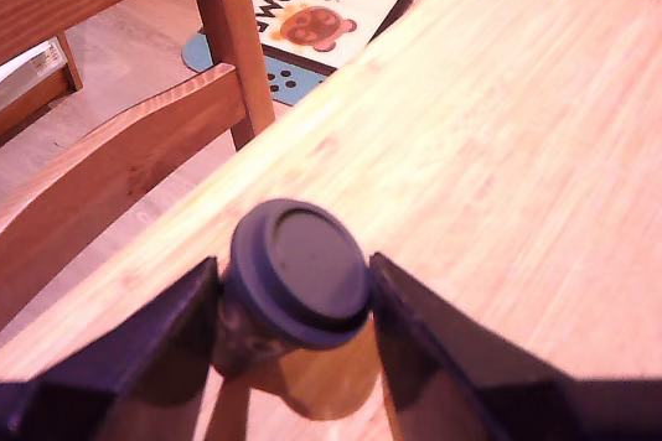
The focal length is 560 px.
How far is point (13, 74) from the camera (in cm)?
114.0
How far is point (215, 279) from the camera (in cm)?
12.0
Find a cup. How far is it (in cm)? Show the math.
Pixel: (296, 276)
Opposite edges: (289, 350), (306, 204)
Size in the image = sqrt((306 - 289)^2 + (350 - 204)^2) = 147 px
Actual size ≈ 3.3 cm
Depth = focal length * actual size / size in the image = 560 * 3.3 / 147 = 12.6 cm
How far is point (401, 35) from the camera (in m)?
0.249
